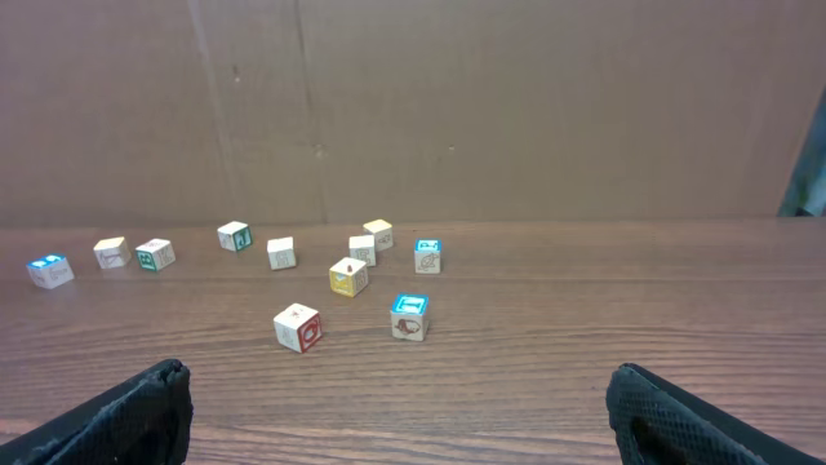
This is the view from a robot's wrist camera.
**Question:** If the robot turned its wrist camera as little as possible so that the bee cube located at [49, 270] just slipped out of view, would it turn left or right?
**Answer:** right

**Question:** To crop away whatever lies beyond the green-faced cube located at [234, 233], on the side opposite the bee cube located at [49, 270], which edge of the image would you trim, left or right?
**Answer:** right

**Question:** Where would you grab the green-faced cube located at [234, 233], its left or right side, to pull it out toward the nearest side edge of the image?
**Answer:** left

**Question:** In a nearest-first ordering of the wooden cube located at [297, 322] and the green-faced cube located at [234, 233] by distance from the camera, would placing the green-faced cube located at [234, 233] first be correct or wrong?
**Answer:** wrong

**Question:** Advising a photographer using on-camera flash on two matching objects: which risks being underexposed, the green-faced cube located at [234, 233] or the wooden cube located at [297, 322]?
**Answer:** the green-faced cube

